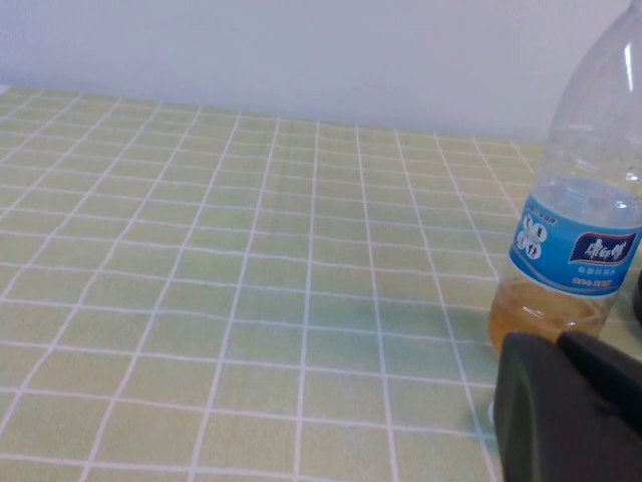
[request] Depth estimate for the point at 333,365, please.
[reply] roughly 35.2 centimetres
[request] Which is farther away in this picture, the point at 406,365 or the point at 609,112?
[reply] the point at 406,365
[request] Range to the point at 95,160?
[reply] roughly 56.6 centimetres
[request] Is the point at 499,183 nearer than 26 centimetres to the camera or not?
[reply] no
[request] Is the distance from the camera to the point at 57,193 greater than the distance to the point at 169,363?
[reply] yes
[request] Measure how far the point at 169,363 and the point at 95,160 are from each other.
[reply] roughly 29.6 centimetres
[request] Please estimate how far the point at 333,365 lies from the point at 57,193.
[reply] roughly 29.2 centimetres
